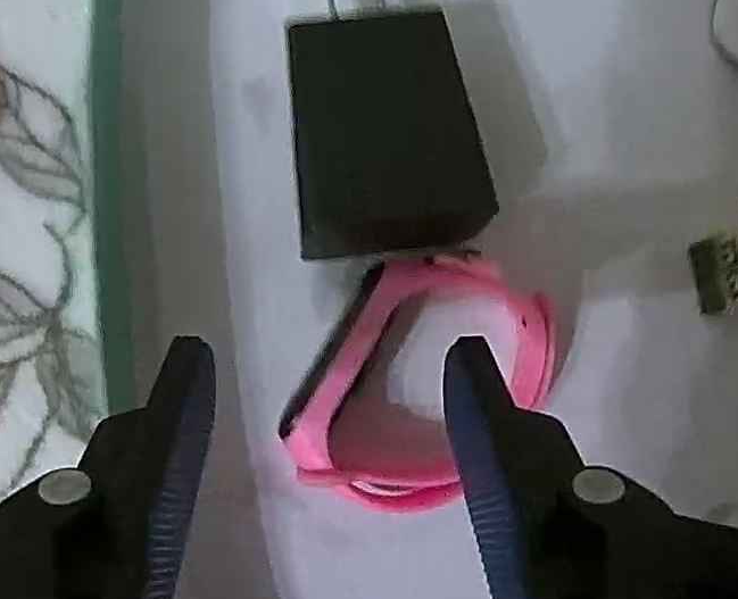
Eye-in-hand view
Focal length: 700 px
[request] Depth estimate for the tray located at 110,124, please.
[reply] 5.7 in.
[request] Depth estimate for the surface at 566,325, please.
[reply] 6.7 in.
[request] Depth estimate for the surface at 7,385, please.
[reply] 6.2 in.
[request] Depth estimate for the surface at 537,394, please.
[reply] 6.3 in.
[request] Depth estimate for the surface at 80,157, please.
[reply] 6.5 in.
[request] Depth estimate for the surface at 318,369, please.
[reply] 5.9 in.
